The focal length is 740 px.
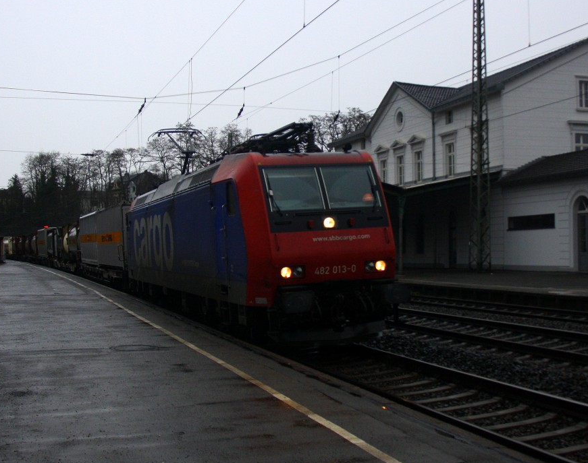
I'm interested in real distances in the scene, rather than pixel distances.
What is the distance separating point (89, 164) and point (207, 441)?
6665 centimetres

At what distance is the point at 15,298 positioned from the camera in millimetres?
21395

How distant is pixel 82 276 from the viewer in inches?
1562

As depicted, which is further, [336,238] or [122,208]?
[122,208]

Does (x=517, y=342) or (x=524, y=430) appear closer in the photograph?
(x=524, y=430)

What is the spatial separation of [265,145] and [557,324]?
7687 mm

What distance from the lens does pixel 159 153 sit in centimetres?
4966

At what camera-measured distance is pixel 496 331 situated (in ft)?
47.1

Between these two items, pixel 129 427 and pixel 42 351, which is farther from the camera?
pixel 42 351

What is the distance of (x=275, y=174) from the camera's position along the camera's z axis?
34.7 feet

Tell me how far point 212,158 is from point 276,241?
131 feet

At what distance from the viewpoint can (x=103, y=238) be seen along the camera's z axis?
2861 centimetres

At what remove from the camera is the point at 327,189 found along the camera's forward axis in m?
10.8

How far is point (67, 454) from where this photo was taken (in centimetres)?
573

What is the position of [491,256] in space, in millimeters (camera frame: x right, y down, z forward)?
(9245, 1169, 34708)

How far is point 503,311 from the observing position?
18.1 meters

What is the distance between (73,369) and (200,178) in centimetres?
479

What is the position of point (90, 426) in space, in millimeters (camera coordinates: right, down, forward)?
(-1798, 1727, 6578)

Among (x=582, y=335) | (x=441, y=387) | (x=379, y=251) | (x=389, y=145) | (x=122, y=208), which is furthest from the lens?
(x=389, y=145)

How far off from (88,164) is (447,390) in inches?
2563

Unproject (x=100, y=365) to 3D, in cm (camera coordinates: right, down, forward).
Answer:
(-252, 176, 974)

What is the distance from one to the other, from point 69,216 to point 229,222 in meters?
68.5

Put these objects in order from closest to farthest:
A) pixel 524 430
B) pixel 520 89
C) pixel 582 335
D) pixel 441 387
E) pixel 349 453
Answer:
pixel 349 453, pixel 524 430, pixel 441 387, pixel 582 335, pixel 520 89
